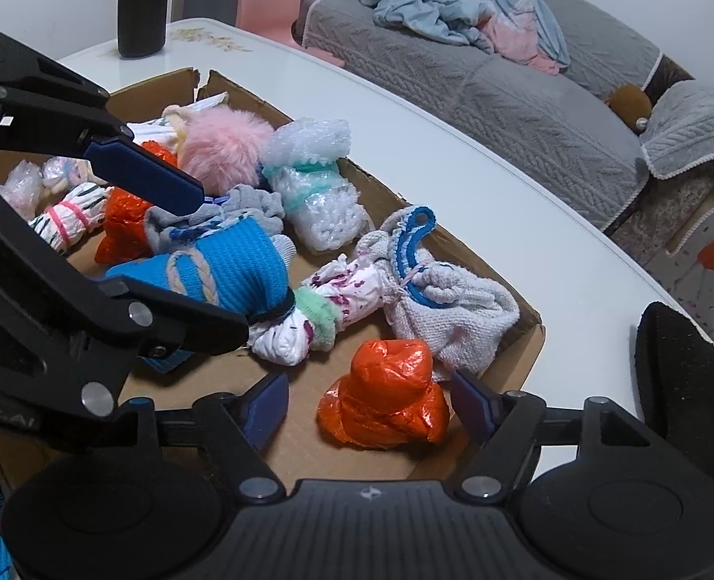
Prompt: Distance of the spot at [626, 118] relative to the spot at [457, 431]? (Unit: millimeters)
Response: 1407

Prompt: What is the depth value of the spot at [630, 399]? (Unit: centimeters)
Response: 22.3

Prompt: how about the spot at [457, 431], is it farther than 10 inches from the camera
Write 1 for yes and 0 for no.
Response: 0

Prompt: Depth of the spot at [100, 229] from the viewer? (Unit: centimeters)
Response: 19.8

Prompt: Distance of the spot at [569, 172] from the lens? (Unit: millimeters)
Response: 884

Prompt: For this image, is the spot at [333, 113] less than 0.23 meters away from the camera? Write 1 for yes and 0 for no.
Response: 0

